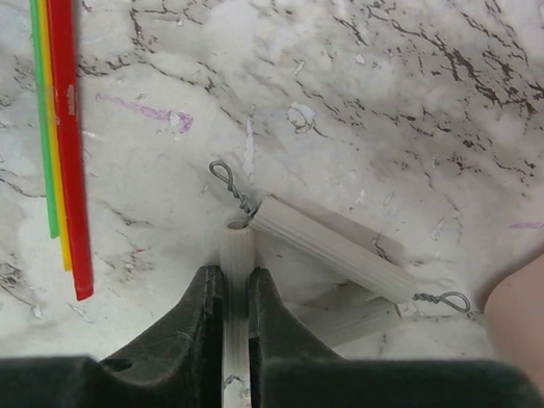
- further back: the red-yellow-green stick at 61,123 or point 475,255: Point 475,255.
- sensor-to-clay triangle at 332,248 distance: 0.141 m.
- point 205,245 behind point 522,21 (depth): 0.028 m.
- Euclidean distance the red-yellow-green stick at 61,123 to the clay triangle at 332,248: 0.086 m.
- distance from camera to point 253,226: 0.140 m.
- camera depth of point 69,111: 0.120 m.
